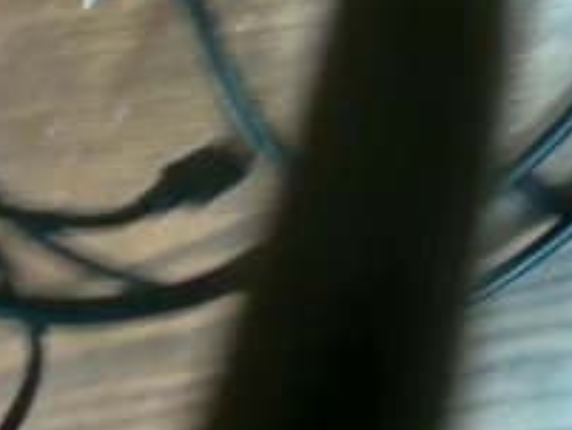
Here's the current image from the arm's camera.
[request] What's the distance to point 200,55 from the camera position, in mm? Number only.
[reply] 226
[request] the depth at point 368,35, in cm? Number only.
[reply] 20.6
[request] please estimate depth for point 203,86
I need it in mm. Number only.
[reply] 229
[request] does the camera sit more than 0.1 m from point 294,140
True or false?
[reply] True.
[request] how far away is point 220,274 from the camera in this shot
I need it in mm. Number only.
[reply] 244
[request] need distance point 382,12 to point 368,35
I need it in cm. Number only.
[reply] 0.6
